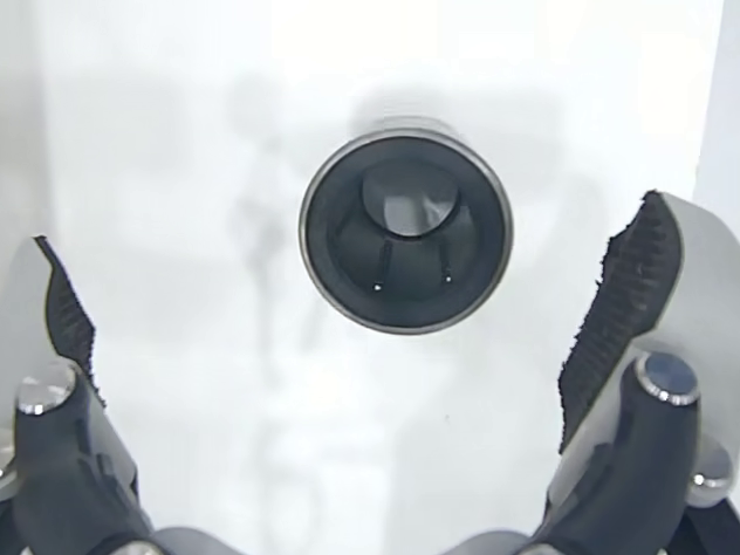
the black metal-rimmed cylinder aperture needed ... 49 mm.
